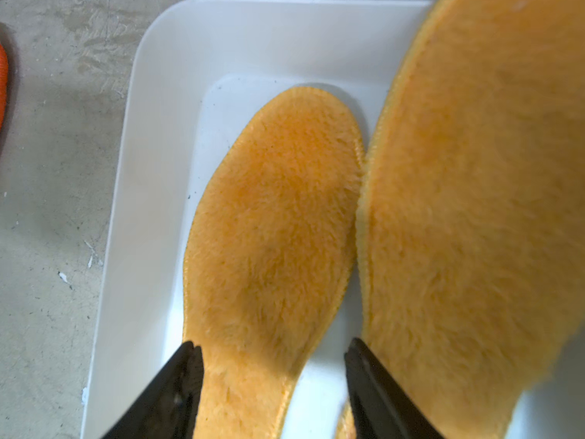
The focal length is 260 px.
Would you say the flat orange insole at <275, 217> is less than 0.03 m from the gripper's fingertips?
No.
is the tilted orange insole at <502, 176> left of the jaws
No.
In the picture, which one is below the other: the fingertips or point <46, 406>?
Point <46, 406> appears below the fingertips in the picture.
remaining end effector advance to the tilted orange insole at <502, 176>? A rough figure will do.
Estimated 2 cm.
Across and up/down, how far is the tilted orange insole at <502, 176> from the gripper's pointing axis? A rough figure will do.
It's 8 cm right and 6 cm up.
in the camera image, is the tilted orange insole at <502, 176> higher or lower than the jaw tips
In the camera image, the tilted orange insole at <502, 176> appears higher than the jaw tips.
